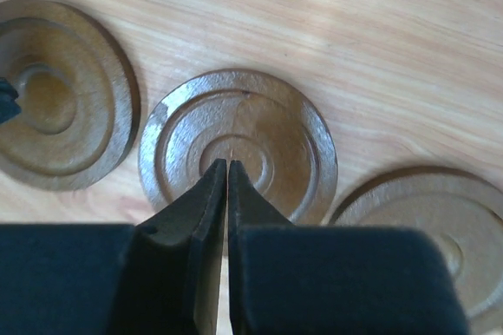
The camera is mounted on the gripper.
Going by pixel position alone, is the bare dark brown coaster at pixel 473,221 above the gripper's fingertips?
no
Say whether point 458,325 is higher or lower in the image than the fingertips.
lower
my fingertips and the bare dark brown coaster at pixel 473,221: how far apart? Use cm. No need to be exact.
13
